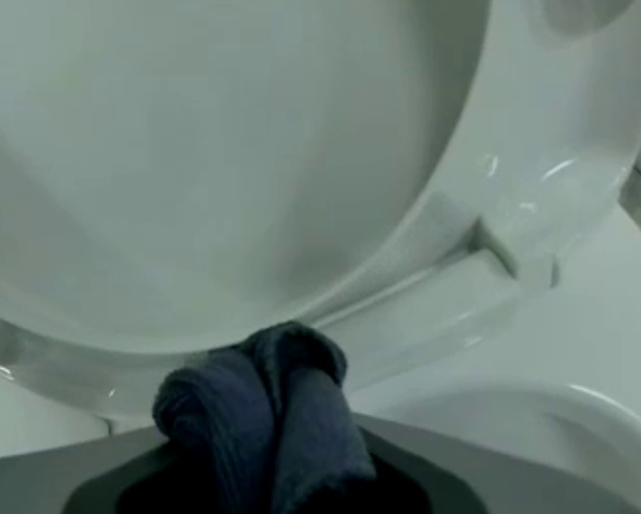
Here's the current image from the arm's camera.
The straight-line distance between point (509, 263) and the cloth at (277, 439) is 12.8 centimetres.
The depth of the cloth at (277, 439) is 7.9 centimetres.
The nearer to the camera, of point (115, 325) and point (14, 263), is point (14, 263).
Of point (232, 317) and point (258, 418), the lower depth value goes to point (258, 418).
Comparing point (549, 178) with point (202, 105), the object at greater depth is point (549, 178).
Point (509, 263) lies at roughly 13.5 centimetres from the camera.
